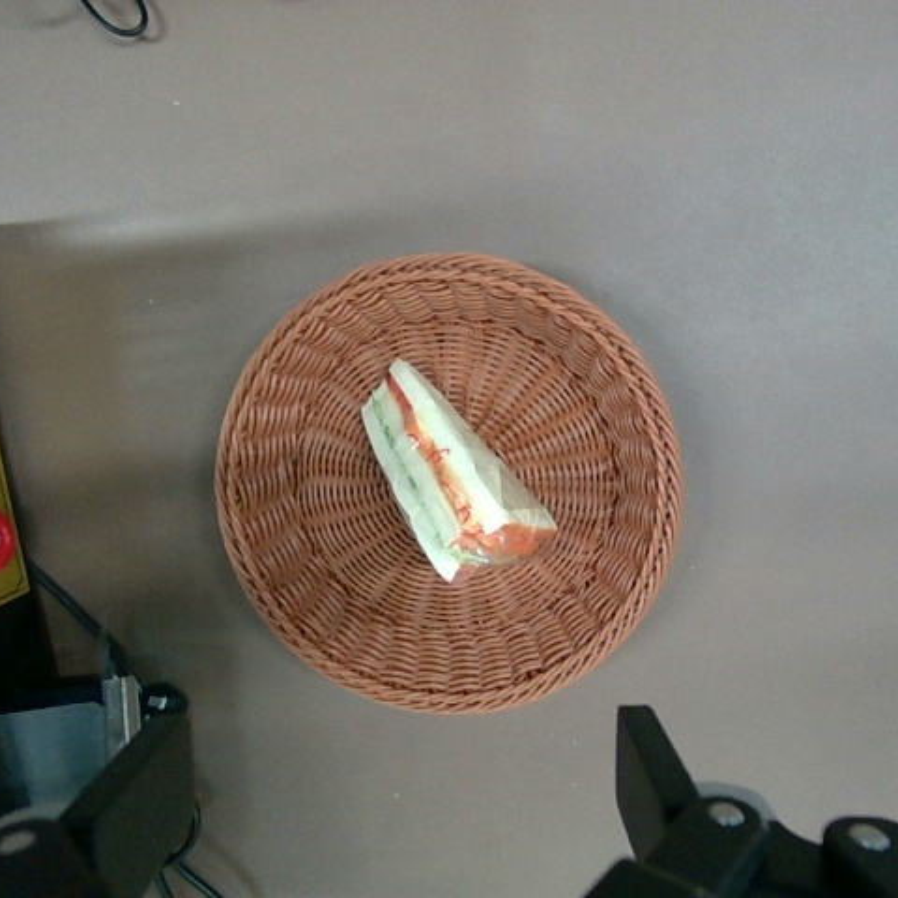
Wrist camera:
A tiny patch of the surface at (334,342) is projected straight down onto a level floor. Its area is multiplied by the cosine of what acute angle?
59 degrees

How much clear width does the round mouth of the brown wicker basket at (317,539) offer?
0.27 m

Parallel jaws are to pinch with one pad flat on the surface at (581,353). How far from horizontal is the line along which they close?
26 degrees

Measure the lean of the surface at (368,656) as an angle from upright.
32 degrees

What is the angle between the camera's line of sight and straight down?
10 degrees

